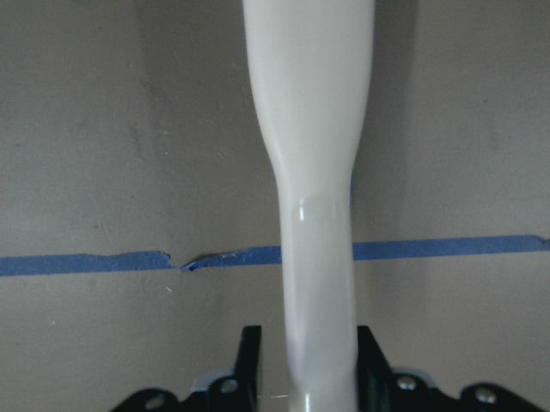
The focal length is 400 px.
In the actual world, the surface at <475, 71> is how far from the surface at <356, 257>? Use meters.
0.101 meters
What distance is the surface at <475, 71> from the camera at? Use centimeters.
17.5 centimeters
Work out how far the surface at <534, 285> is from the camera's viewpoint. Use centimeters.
21.6 centimeters
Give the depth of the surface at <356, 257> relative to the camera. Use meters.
0.201 meters
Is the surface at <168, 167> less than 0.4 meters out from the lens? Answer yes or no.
yes
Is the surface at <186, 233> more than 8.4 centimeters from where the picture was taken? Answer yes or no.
yes
